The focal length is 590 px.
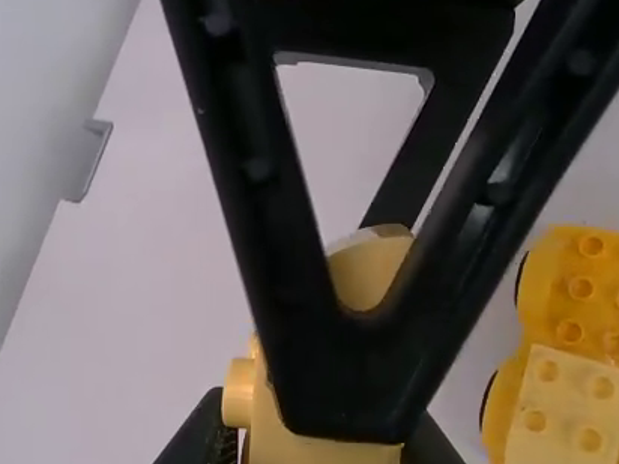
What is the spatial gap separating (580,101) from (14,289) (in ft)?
1.565

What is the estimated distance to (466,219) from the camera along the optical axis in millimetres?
64

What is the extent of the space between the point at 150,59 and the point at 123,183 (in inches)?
3.94

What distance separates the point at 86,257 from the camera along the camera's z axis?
40.6cm

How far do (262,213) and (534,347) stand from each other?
15.7cm

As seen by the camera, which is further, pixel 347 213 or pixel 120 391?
pixel 120 391

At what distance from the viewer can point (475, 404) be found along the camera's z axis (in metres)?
0.242

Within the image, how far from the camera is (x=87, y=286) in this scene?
1.300ft

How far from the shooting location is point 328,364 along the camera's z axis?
0.069 metres

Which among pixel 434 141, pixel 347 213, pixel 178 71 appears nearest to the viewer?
pixel 434 141

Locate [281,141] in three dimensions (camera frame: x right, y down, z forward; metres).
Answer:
(-0.003, -0.010, 0.067)

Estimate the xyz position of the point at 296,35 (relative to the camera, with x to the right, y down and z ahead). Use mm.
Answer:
(-3, -39, 116)

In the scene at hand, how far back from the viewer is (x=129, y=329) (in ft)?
1.185

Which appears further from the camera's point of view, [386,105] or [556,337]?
[386,105]

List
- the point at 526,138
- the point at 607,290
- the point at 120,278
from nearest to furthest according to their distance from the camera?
the point at 526,138
the point at 607,290
the point at 120,278

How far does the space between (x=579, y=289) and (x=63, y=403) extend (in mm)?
315

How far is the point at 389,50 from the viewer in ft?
0.388

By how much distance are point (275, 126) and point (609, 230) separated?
0.185 meters

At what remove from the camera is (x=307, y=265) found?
7.0 centimetres

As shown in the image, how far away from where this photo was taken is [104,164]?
42.7 centimetres

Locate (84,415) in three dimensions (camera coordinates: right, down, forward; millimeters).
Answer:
(-138, 113, 362)

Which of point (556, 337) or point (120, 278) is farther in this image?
point (120, 278)

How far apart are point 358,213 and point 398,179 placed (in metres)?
0.175
